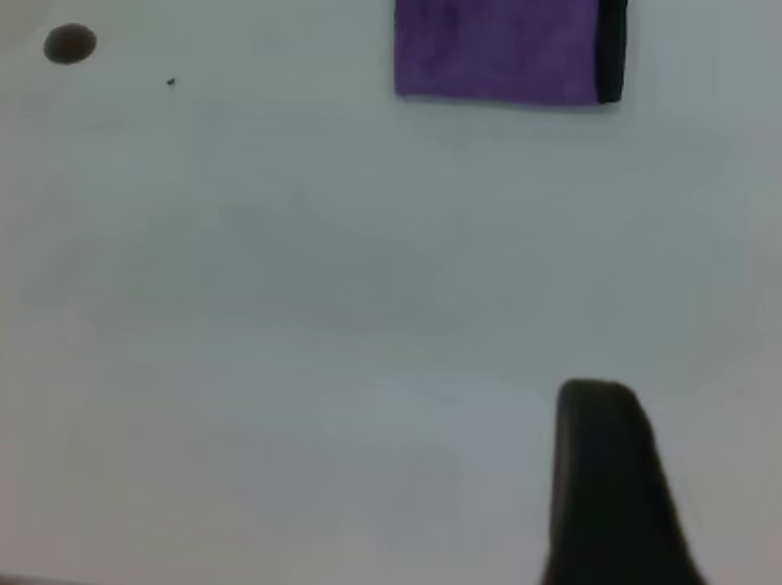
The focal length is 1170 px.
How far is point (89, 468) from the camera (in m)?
0.486
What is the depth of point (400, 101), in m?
0.571
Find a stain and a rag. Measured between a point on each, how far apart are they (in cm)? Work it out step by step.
Stain: at (70, 43), depth: about 60.5 cm
Rag: at (508, 16), depth: about 58.6 cm
Gap in the image plane: about 22.4 cm
Depth gap = 60.5 - 58.6 = 1.9 cm
Distance = sqrt(gap in the image plane^2 + depth gap^2) = sqrt(22.4^2 + 1.9^2) = 22.5 cm
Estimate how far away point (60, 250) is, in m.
0.541
